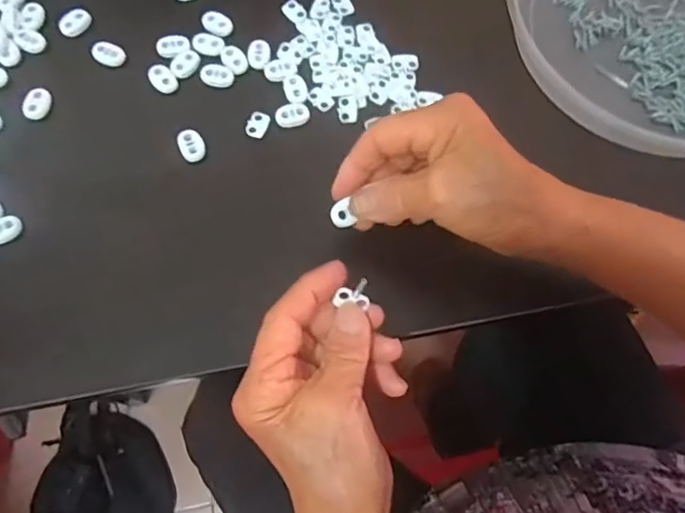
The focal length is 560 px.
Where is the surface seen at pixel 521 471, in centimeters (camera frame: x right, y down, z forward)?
(13.5, 16.2, 42.5)

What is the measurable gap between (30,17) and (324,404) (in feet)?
1.137

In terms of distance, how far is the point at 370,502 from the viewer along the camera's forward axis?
0.253m

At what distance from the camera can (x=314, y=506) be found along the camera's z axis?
251 mm

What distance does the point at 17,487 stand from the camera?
0.999 meters

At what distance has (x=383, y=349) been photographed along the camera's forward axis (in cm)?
29.8

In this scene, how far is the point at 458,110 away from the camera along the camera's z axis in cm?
27.0

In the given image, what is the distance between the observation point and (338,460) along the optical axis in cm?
25.0

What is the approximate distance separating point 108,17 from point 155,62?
0.184 feet

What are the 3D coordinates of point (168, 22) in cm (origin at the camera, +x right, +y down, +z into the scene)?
(-12.5, -16.8, 40.1)

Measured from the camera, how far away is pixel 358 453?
0.831 feet

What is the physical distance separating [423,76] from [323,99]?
0.382ft

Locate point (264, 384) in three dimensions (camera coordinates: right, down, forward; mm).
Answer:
(-36, 59, 260)

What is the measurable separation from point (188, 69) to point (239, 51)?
0.122ft

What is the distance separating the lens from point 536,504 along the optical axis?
356 mm

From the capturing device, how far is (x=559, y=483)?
14.66 inches
